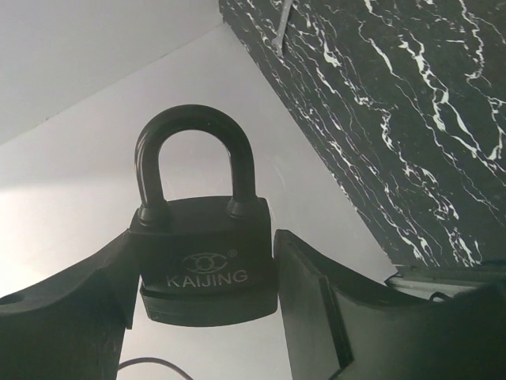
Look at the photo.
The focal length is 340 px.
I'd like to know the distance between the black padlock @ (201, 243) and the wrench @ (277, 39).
about 23.2 inches
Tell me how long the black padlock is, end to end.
about 3.4 inches
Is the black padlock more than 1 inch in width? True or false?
true
